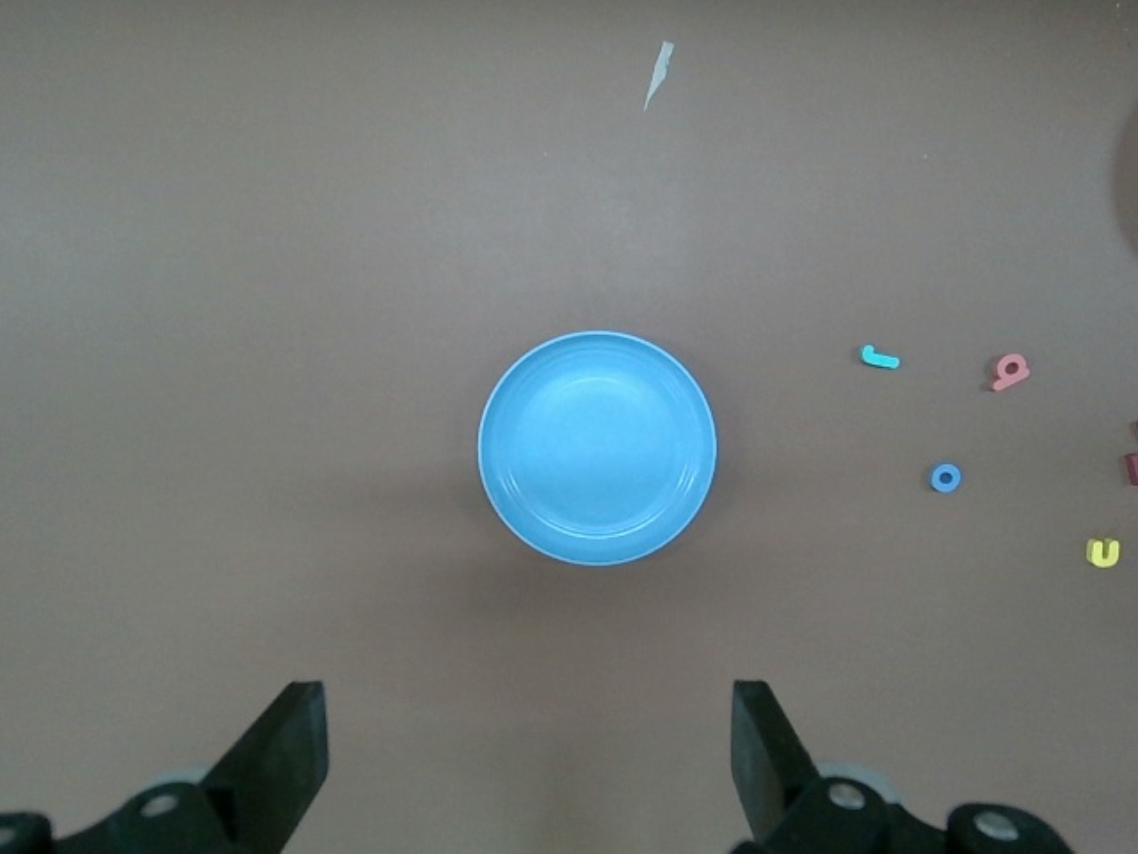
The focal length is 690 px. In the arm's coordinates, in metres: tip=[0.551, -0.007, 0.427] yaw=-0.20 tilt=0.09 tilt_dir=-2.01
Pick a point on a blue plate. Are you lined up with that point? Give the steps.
Blue plate: pixel (598, 427)
Where the gripper would land: (573, 418)
Gap right in the image ≈ 0.020 m
Gap up in the image ≈ -0.008 m
Image right, in the arm's axes = (cos(yaw), sin(yaw)) = (cos(-0.20), sin(-0.20)) = (0.980, -0.199)
Image up, in the arm's axes = (-sin(yaw), cos(yaw)) = (0.199, 0.980)
Move = gap right * image right + gap up * image up = 0.020 * (0.980, -0.199) + (-0.008) * (0.199, 0.980) = (0.018, -0.012) m
Target = tip + move = (0.551, -0.007) + (0.018, -0.012) = (0.569, -0.019) m
Distance to move = sqrt(0.018^2 + (-0.012)^2) = 0.022 m
Lined up (within 0.02 m)? 0.022 >= 0.02, so no
